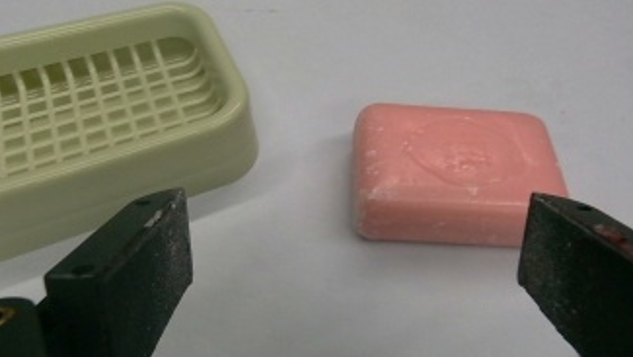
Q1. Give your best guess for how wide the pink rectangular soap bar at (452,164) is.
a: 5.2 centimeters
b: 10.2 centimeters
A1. a

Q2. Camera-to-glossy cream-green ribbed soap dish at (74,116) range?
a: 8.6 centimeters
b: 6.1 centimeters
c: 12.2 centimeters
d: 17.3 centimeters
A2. d

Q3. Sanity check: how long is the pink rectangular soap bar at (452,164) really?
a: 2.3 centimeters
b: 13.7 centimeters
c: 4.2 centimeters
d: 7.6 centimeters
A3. d

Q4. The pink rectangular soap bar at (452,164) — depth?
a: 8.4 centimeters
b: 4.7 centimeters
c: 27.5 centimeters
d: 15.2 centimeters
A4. d

